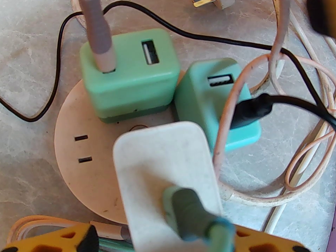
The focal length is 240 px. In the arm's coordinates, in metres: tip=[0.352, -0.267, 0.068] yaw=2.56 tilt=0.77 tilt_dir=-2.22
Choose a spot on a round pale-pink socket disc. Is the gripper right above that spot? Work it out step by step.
Round pale-pink socket disc: at (75, 150)
Where the gripper would land: (136, 222)
Offset right in the image ~ -0.032 m
Offset up in the image ~ 0.035 m
Image right, in the arm's axes = (cos(yaw), sin(yaw)) = (cos(2.56), sin(2.56)) = (-0.836, 0.549)
Image up, in the arm's axes = (-sin(yaw), cos(yaw)) = (-0.549, -0.836)
Move = offset right * image right + offset up * image up = -0.032 * (-0.836, 0.549) + 0.035 * (-0.549, -0.836) = (0.008, -0.047) m
Target = tip + move = (0.352, -0.267) + (0.008, -0.047) = (0.360, -0.314) m
Length of the move = sqrt(0.008**2 + (-0.047)**2) = 0.048 m
Lined up (within 0.02 m)? 0.048 >= 0.02, so no
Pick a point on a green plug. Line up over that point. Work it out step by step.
Green plug: at (131, 80)
Where the gripper would land: (136, 222)
Offset right in the image ~ -0.002 m
Offset up in the image ~ 0.056 m
Image right, in the arm's axes = (cos(yaw), sin(yaw)) = (cos(2.56), sin(2.56)) = (-0.836, 0.549)
Image up, in the arm's axes = (-sin(yaw), cos(yaw)) = (-0.549, -0.836)
Move = offset right * image right + offset up * image up = -0.002 * (-0.836, 0.549) + 0.056 * (-0.549, -0.836) = (-0.029, -0.048) m
Target = tip + move = (0.352, -0.267) + (-0.029, -0.048) = (0.323, -0.315) m
Length of the move = sqrt((-0.029)**2 + (-0.048)**2) = 0.056 m
Already lined up (within 0.02 m)? 0.056 >= 0.02, so no
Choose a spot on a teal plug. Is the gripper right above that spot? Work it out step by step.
Teal plug: at (205, 101)
Where the gripper would land: (136, 222)
Offset right in the image ~ 0.027 m
Offset up in the image ~ 0.049 m
Image right, in the arm's axes = (cos(yaw), sin(yaw)) = (cos(2.56), sin(2.56)) = (-0.836, 0.549)
Image up, in the arm's axes = (-sin(yaw), cos(yaw)) = (-0.549, -0.836)
Move = offset right * image right + offset up * image up = 0.027 * (-0.836, 0.549) + 0.049 * (-0.549, -0.836) = (-0.049, -0.026) m
Target = tip + move = (0.352, -0.267) + (-0.049, -0.026) = (0.303, -0.293) m
Length of the move = sqrt((-0.049)**2 + (-0.026)**2) = 0.055 m
Lined up (within 0.02 m)? 0.055 >= 0.02, so no
